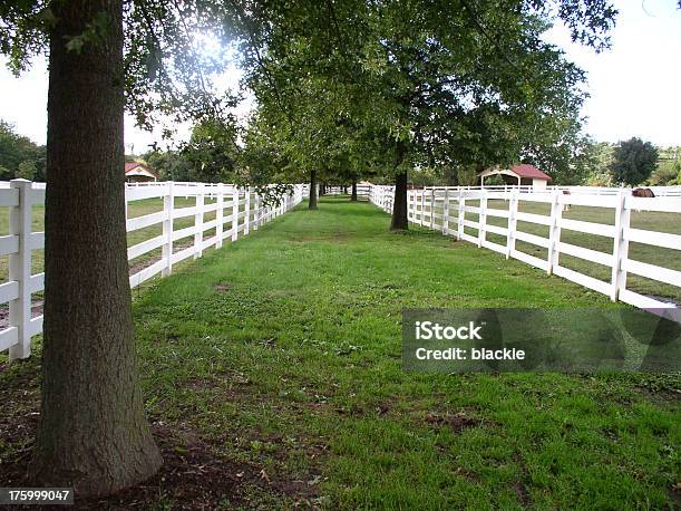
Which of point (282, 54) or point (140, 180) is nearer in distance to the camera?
point (282, 54)

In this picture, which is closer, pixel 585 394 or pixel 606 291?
pixel 585 394

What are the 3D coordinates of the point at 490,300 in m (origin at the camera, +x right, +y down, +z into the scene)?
(1.84, 0.55, 7.10)

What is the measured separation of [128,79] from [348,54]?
5.14 feet

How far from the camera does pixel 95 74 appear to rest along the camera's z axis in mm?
2476

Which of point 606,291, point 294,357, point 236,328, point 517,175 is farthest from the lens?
point 517,175

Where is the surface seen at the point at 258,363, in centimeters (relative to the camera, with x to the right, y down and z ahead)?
(-66, 86, 467)

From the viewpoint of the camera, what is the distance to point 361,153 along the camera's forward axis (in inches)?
596

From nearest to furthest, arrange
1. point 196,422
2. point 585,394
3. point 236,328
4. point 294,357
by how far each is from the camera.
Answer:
point 196,422, point 585,394, point 294,357, point 236,328

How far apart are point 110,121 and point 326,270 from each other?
281 inches

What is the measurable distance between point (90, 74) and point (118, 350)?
1.23 meters

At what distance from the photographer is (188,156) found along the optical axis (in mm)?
4083

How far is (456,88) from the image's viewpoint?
16.0 metres

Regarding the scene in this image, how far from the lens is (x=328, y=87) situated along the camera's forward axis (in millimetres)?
4551

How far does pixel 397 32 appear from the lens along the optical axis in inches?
190

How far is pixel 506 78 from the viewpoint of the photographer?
162 inches

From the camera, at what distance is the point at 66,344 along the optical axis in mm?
2556

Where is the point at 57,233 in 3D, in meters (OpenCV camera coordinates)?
(-1.23, -0.09, 2.52)

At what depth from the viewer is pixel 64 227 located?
8.24 ft

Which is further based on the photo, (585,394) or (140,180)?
(140,180)

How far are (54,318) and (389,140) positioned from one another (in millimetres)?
14130

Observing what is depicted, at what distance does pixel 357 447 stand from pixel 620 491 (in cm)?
133

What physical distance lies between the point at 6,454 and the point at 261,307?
3911 millimetres
